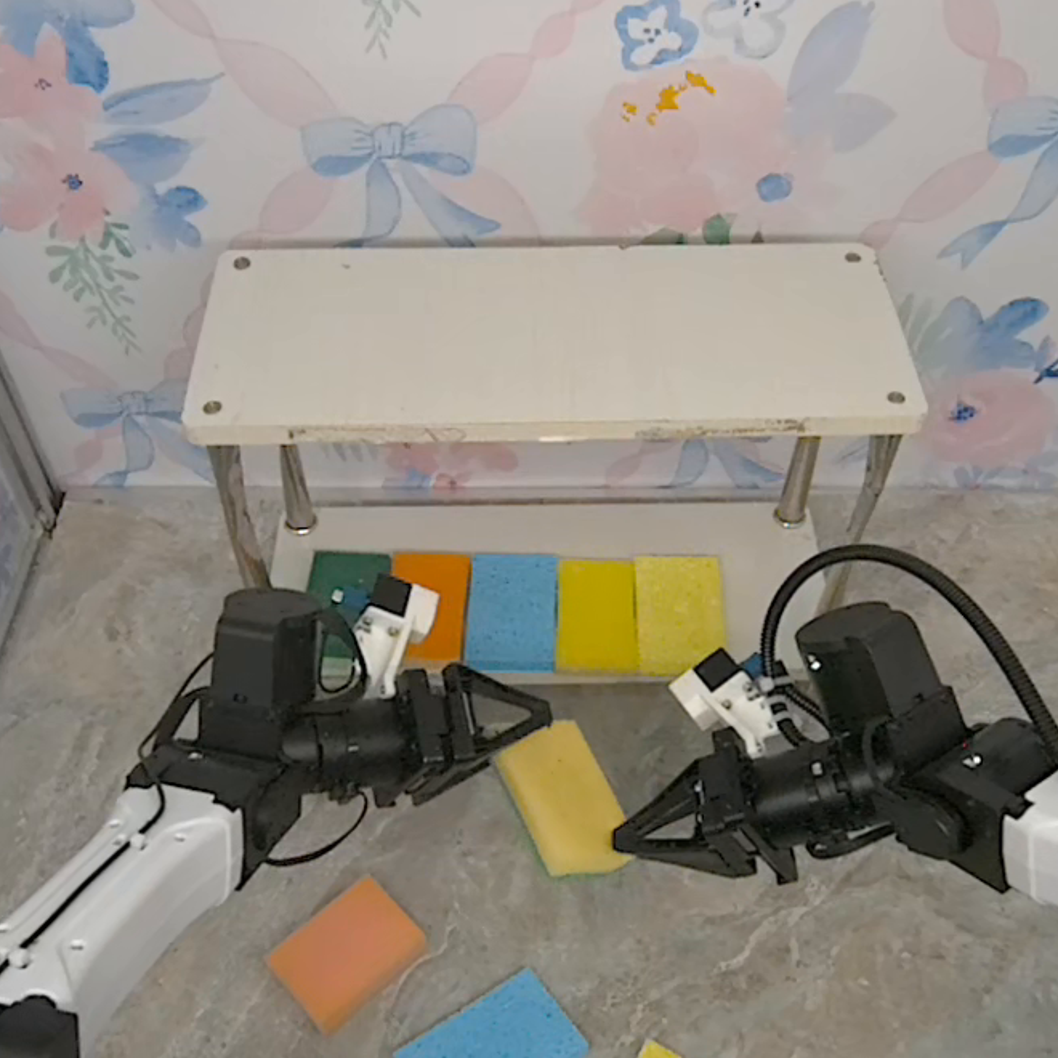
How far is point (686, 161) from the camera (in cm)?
99.4
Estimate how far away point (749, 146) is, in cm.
98.1
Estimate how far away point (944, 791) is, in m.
0.614
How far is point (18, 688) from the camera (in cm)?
108.9
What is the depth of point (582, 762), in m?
0.806
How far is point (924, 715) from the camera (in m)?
0.661
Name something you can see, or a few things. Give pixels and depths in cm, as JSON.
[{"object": "peach pink sponge", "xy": [343, 957], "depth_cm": 90.9}]
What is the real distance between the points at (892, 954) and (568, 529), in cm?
46.9
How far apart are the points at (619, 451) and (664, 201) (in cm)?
28.6
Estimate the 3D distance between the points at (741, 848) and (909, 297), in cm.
61.9
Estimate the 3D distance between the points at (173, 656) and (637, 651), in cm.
43.1
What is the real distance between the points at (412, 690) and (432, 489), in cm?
55.5
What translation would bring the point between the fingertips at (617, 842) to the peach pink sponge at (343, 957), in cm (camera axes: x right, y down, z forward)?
-20.0, 11.3, 13.9
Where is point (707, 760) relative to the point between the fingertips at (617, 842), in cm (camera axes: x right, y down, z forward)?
5.4, -5.6, -2.5
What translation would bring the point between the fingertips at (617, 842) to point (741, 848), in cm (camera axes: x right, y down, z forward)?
6.9, -0.8, -6.4
